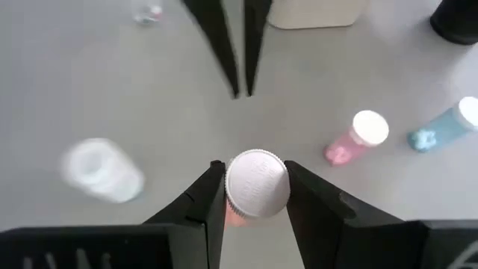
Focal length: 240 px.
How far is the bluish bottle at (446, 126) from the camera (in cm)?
19.6
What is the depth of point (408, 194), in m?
0.213
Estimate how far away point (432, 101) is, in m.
0.263
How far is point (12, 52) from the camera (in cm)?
26.0
